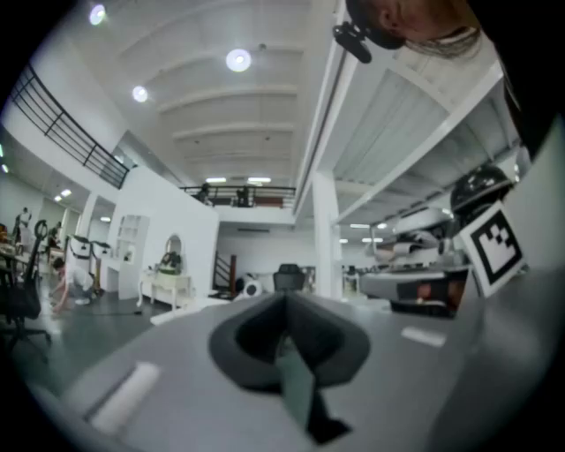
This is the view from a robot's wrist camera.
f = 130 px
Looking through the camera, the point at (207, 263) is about 7.4 feet away.
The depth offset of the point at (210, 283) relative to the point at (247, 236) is -9.6 feet.
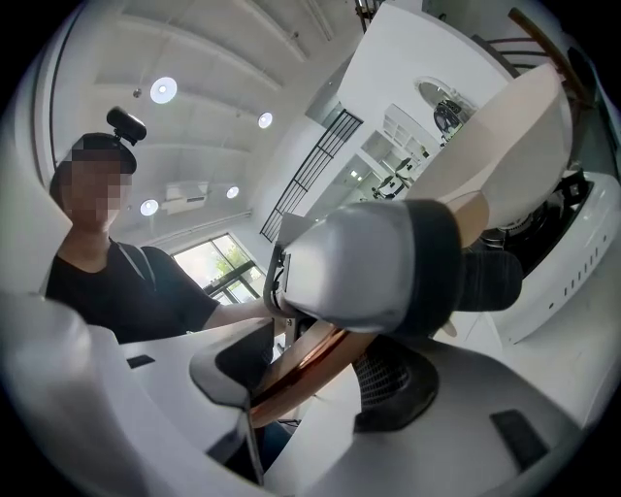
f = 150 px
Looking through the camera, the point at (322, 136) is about 14.1 feet away.
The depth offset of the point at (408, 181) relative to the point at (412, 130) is 4.3 feet.
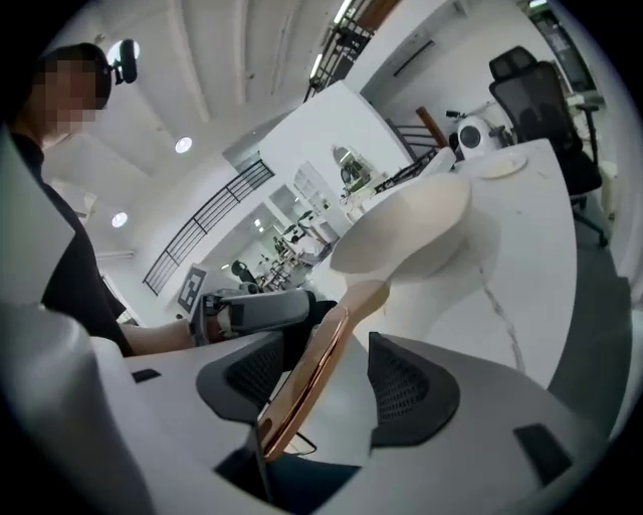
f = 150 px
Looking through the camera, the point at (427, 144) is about 7.3 feet away.
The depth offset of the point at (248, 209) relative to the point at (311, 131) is 8.0 feet.
